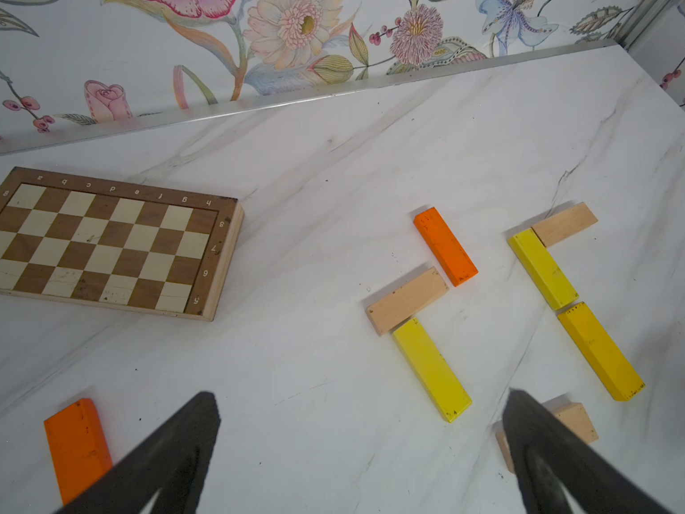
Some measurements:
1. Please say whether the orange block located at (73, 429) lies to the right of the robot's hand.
no
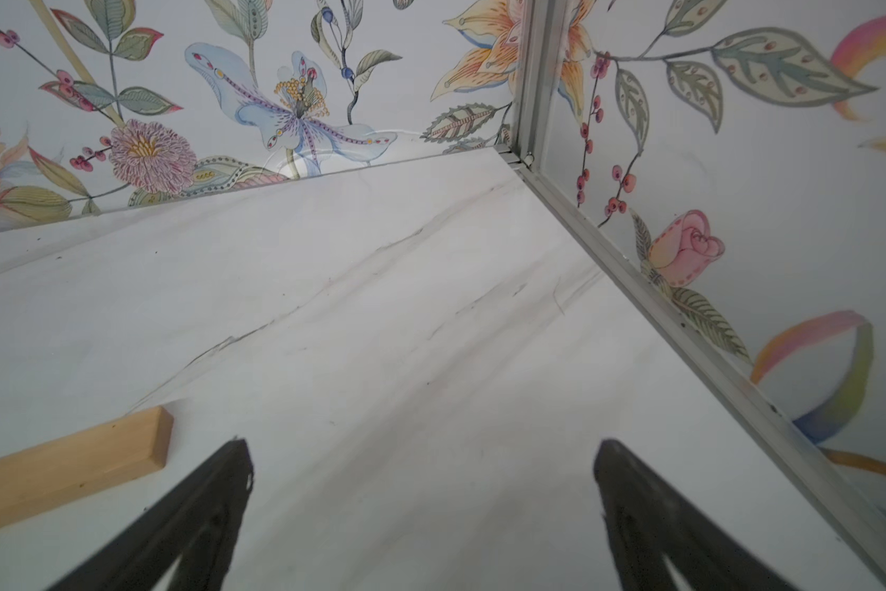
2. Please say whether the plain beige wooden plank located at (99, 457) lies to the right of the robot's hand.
no
